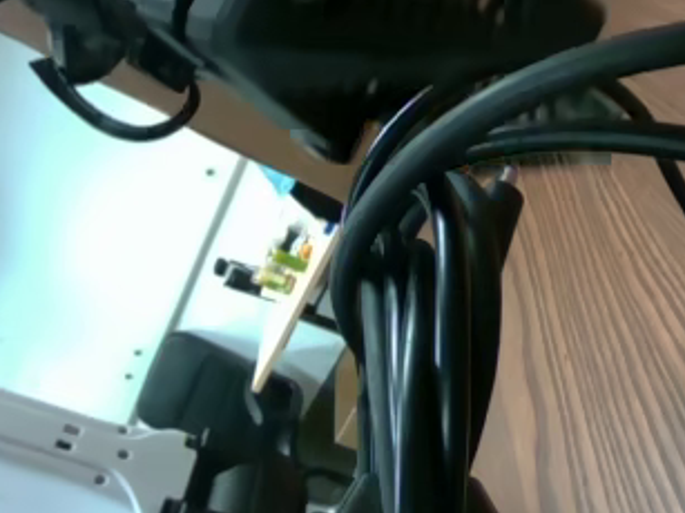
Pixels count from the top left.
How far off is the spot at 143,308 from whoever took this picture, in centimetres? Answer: 300.4 cm
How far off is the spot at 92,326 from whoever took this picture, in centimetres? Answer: 301.7 cm
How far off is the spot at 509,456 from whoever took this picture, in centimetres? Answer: 41.8 cm
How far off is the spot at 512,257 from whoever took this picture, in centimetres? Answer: 53.2 cm
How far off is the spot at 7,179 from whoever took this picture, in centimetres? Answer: 288.9 cm
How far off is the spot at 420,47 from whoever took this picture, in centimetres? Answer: 15.4 cm
